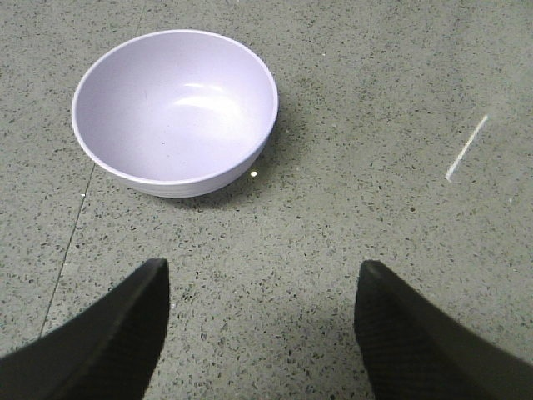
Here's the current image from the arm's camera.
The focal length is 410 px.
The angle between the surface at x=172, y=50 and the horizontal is 69°.
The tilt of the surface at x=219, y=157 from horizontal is 13°.
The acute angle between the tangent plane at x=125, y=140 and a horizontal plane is 48°.
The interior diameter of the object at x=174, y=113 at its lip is 0.126 m.
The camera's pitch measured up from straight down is 29°.
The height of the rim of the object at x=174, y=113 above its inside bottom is 0.050 m.
